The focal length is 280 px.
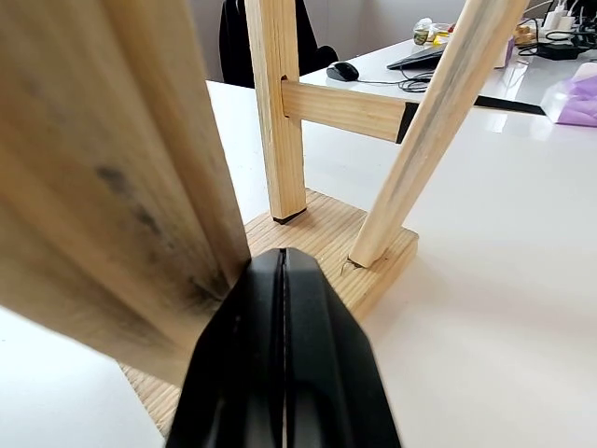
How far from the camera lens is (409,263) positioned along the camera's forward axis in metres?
0.255

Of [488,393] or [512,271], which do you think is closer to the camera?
[488,393]

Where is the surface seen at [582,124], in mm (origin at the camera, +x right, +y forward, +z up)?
(463, 442, 183)

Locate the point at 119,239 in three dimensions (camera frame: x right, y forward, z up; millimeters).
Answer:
(-41, 68, 0)

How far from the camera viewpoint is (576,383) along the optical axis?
0.172m

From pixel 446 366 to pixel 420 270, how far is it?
0.280 ft

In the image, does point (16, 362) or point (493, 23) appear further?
point (16, 362)

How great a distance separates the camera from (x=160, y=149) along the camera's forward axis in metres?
0.068

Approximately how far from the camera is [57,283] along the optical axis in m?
0.064

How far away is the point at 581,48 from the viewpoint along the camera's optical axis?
2.565 ft

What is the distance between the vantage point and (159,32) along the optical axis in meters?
0.056

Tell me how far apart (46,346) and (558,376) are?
0.362 meters

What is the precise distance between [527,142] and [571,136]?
0.241 feet

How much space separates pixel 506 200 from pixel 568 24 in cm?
116.7

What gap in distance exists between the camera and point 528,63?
75.1cm

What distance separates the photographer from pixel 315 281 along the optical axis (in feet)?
0.250

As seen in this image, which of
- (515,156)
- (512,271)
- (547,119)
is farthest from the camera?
(547,119)

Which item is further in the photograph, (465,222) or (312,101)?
(465,222)

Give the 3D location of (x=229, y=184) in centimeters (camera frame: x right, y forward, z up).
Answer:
(-1.8, 8.4, 1.6)

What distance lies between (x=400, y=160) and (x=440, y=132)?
2.4cm

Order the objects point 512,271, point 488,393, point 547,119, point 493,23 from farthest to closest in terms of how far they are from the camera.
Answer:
point 547,119, point 512,271, point 488,393, point 493,23

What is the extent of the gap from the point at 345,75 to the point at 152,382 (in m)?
0.809

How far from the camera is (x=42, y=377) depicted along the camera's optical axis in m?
0.201
